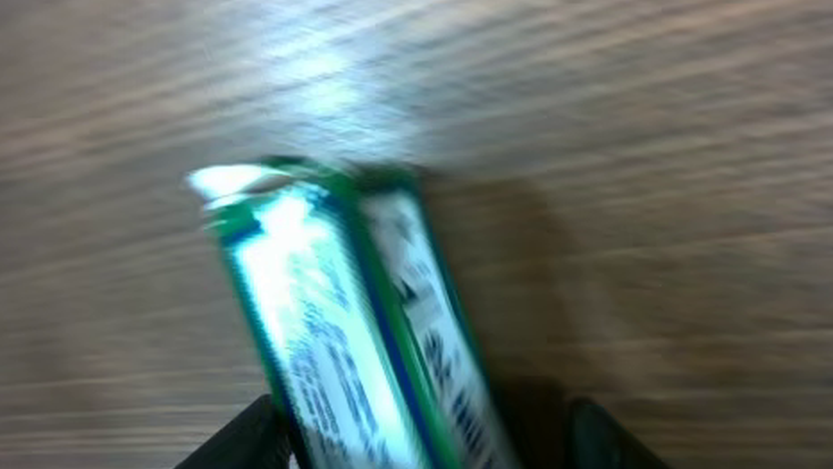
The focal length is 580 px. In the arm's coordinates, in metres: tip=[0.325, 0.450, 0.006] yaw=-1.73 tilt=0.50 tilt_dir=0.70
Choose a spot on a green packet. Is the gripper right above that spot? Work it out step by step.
Green packet: at (319, 226)
Where the gripper would land: (426, 422)
Offset right in the image ≈ -0.009 m
Offset up in the image ≈ 0.034 m
Image right, in the arm's axes = (cos(yaw), sin(yaw)) = (cos(-1.73), sin(-1.73)) = (-0.159, -0.987)
Image up, in the arm's axes = (-sin(yaw), cos(yaw)) = (0.987, -0.159)
Move = offset right · image right + offset up · image up = -0.009 · (-0.159, -0.987) + 0.034 · (0.987, -0.159) = (0.035, 0.003) m
New position = tip + move = (0.325, 0.450) + (0.035, 0.003) = (0.360, 0.453) m
Distance to move = √(0.035² + 0.003²) = 0.035 m
Lined up (within 0.02 m)? 0.035 ≥ 0.02, so no
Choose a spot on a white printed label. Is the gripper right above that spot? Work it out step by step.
White printed label: at (295, 262)
Where the gripper would land: (426, 422)
Offset right in the image ≈ -0.012 m
Offset up in the image ≈ 0.029 m
Image right, in the arm's axes = (cos(yaw), sin(yaw)) = (cos(-1.73), sin(-1.73)) = (-0.159, -0.987)
Image up, in the arm's axes = (-sin(yaw), cos(yaw)) = (0.987, -0.159)
Move = offset right · image right + offset up · image up = -0.012 · (-0.159, -0.987) + 0.029 · (0.987, -0.159) = (0.031, 0.007) m
New position = tip + move = (0.325, 0.450) + (0.031, 0.007) = (0.356, 0.457) m
Distance to move = √(0.031² + 0.007²) = 0.032 m
Lined up (within 0.02 m)? 0.032 ≥ 0.02, so no
